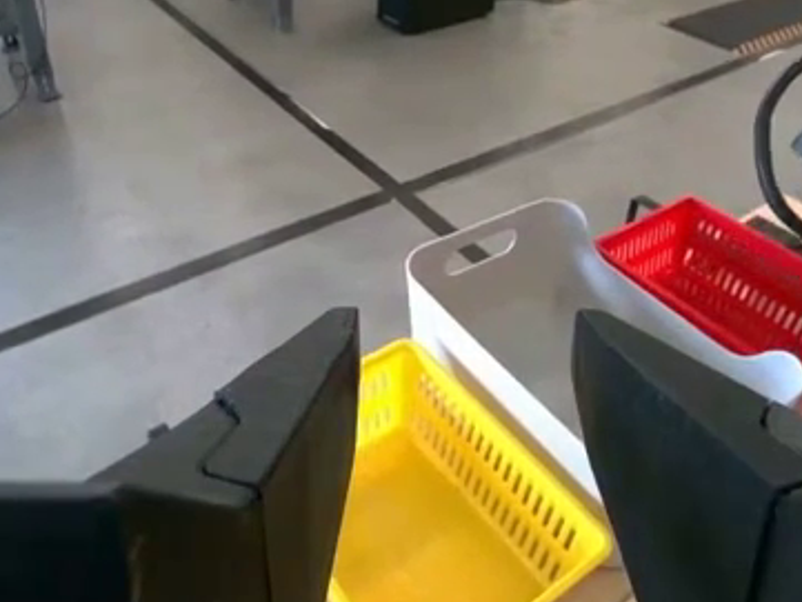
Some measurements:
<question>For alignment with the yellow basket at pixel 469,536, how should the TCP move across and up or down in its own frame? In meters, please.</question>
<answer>0.018 to the right; 0.223 down</answer>
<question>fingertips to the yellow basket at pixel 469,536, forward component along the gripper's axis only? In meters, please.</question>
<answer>0.194</answer>
